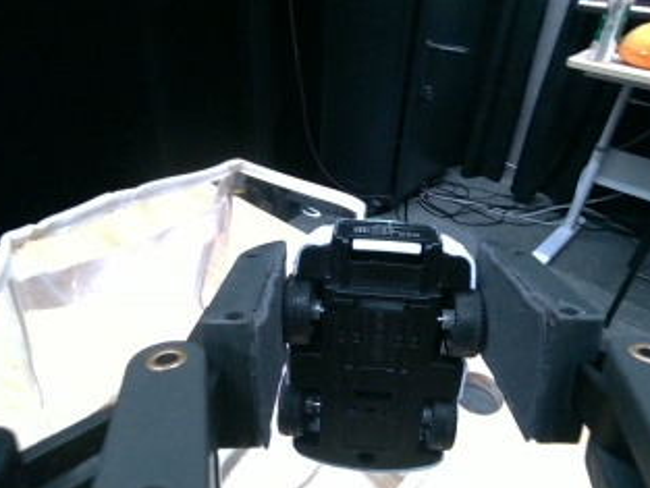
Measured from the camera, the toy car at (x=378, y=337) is 9.3 cm away.
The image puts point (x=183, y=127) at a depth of 149.4 cm.
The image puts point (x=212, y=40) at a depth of 143.7 cm.
